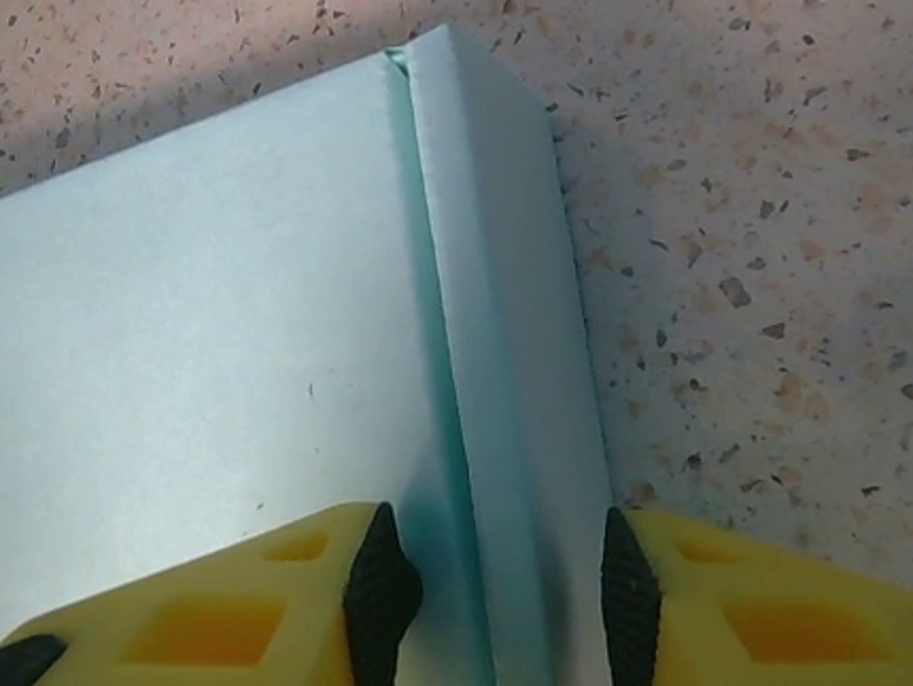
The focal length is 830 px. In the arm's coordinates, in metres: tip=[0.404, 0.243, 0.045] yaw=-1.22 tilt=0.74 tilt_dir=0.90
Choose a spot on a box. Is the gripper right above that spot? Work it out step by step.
Box: pixel (128, 385)
Spot straight below the gripper: (501, 551)
Error right in the picture ~ -0.055 m
Error up in the picture ~ 0.018 m
Picture right, in the arm's axes = (cos(yaw), sin(yaw)) = (cos(-1.22), sin(-1.22)) = (0.344, -0.939)
Picture up, in the arm's axes = (-sin(yaw), cos(yaw)) = (0.939, 0.344)
Move = error right * picture right + error up * picture up = -0.055 * (0.344, -0.939) + 0.018 * (0.939, 0.344) = (-0.002, 0.058) m
Target = tip + move = (0.404, 0.243) + (-0.002, 0.058) = (0.402, 0.301) m
Distance to move = sqrt((-0.002)**2 + 0.058**2) = 0.058 m
Lined up (within 0.02 m)? 0.058 >= 0.02, so no
